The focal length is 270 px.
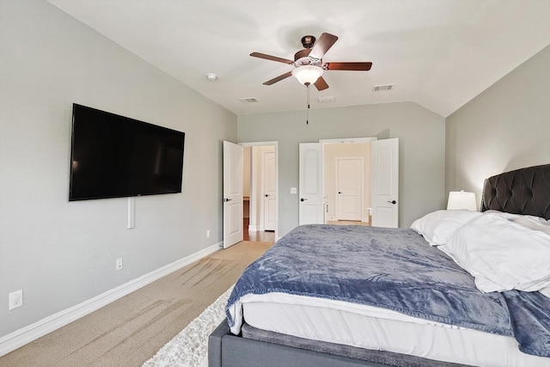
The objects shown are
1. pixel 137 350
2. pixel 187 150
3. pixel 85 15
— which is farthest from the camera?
pixel 187 150

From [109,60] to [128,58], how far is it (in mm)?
265

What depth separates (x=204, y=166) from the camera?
445 centimetres

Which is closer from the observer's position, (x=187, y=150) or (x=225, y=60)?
(x=225, y=60)

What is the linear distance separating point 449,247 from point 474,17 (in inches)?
77.4

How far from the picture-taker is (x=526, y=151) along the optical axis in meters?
2.39

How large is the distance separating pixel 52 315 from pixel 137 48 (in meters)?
2.74

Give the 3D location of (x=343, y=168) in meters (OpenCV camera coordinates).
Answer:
(2.13, -0.48, 8.32)

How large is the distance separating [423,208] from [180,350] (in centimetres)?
433

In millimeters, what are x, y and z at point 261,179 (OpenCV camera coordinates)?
(-347, -112, 6949)

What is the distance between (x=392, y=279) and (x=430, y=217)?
1.43 m

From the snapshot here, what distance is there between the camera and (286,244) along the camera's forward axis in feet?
7.17

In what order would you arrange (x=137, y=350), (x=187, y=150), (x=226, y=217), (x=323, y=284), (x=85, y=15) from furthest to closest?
1. (x=226, y=217)
2. (x=187, y=150)
3. (x=85, y=15)
4. (x=137, y=350)
5. (x=323, y=284)

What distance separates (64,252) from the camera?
236cm

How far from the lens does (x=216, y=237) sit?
489 cm

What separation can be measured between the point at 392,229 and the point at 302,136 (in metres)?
2.93

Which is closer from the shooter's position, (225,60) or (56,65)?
(56,65)

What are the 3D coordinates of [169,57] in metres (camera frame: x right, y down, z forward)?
(-1.24, -1.49, 3.14)

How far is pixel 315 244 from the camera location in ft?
7.23

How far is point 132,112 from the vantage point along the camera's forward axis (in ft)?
10.00

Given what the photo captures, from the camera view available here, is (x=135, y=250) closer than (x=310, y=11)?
No

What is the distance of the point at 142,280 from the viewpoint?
3180mm

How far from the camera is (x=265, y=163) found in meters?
6.97
